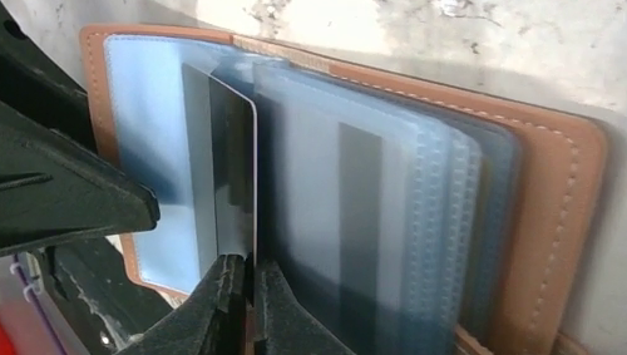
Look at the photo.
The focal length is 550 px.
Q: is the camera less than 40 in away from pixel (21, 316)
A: Yep.
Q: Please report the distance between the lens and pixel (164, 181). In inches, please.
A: 6.6 in from the camera.
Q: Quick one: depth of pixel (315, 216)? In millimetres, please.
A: That's 129 mm.
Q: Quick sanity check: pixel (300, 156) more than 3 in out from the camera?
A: Yep.
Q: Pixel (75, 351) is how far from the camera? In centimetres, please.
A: 40.4 cm or so.
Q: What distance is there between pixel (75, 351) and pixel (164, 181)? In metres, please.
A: I'd say 0.306 m.
